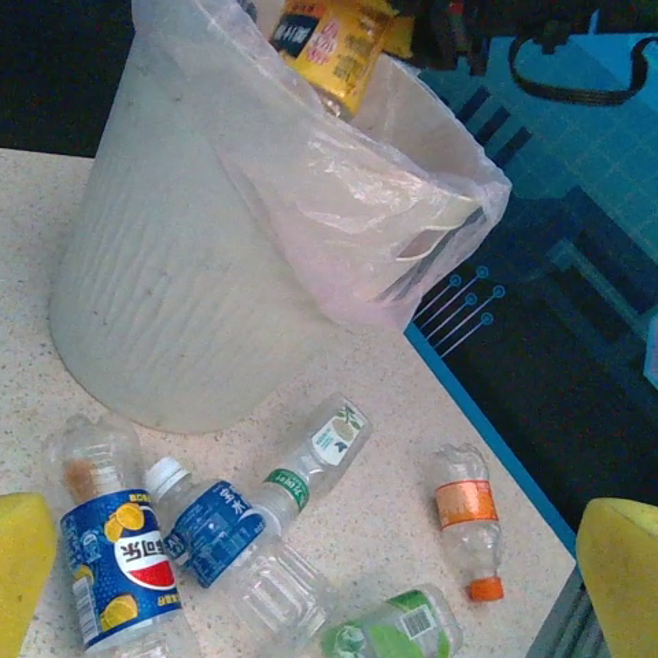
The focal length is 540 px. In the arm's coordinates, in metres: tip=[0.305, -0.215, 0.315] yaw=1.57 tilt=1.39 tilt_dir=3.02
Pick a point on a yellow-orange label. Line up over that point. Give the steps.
Yellow-orange label: pixel (333, 39)
Spot straight below the gripper: below the image
Error right in the image ≈ -0.005 m
Error up in the image ≈ 0.276 m
Image right, in the arm's axes = (cos(yaw), sin(yaw)) = (cos(1.57), sin(1.57)) = (0.001, 1.000)
Image up, in the arm's axes = (-sin(yaw), cos(yaw)) = (-1.000, 0.001)
Move = error right × image right + error up × image up = -0.005 × (0.001, 1.000) + 0.276 × (-1.000, 0.001) = (-0.276, -0.005) m
New position = tip + move = (0.305, -0.215) + (-0.276, -0.005) = (0.029, -0.220) m
Distance to move = √((-0.276)² + (-0.005)²) = 0.276 m
Lined up before the move (within 0.02 m)? 0.276 ≥ 0.02, so no
